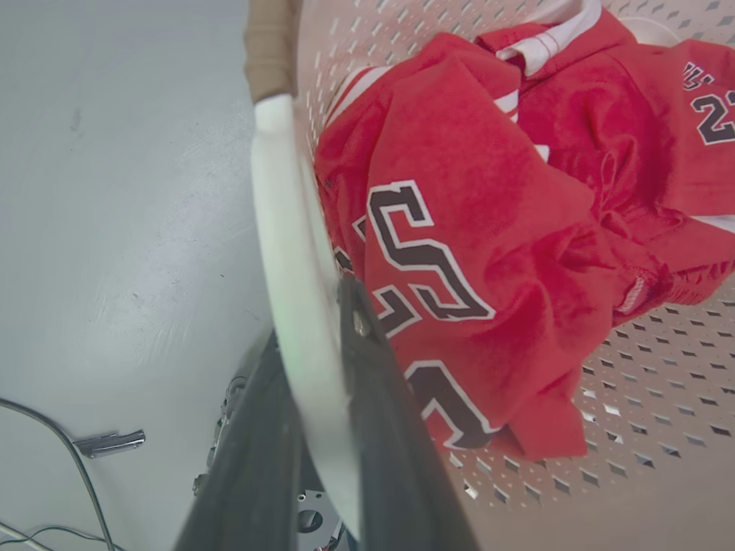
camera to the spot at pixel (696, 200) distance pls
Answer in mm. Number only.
225
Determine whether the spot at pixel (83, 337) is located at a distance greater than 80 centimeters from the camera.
Nope.
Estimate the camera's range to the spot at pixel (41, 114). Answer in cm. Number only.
31.0
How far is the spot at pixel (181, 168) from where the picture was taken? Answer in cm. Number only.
34.0
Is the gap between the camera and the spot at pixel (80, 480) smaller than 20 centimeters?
Nope.
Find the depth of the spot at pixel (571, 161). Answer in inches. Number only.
8.6
